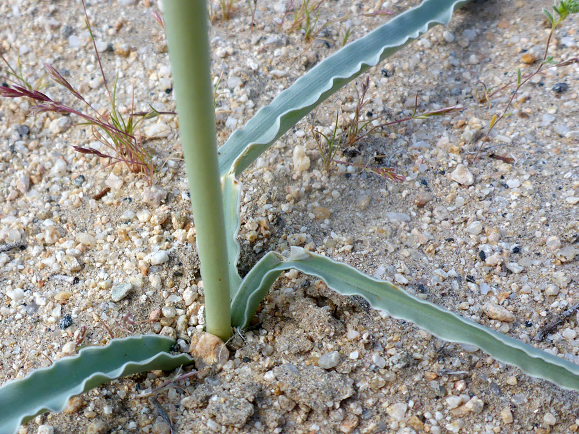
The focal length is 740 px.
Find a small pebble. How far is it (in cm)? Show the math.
Position in the image: (208, 350)
Opposite edges: (191, 341), (226, 361)
Apparent size = sqrt((226 - 191)**2 + (361 - 341)**2) = 40 px
Actual size ~ 1.5 cm
Distance from the camera = focal length * actual size / apparent size = 740 * 1.5 / 40 = 27.8 cm
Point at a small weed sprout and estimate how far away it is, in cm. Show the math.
Position in the image: (363, 132)
Opposite edges: (318, 148), (462, 107)
Apparent size = sqrt((462 - 318)**2 + (148 - 107)**2) = 150 px
Actual size ~ 6.6 cm
Distance from the camera = focal length * actual size / apparent size = 740 * 6.6 / 150 = 32.6 cm
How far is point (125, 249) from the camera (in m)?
0.31
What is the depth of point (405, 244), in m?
0.31
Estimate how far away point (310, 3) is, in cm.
38.7
